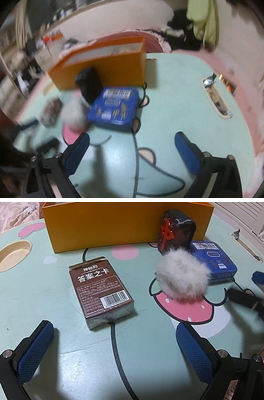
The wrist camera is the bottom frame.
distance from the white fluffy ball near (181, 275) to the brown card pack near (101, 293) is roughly 75 mm
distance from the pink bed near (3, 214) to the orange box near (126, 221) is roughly 664 mm
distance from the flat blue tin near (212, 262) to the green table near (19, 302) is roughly 226 mm
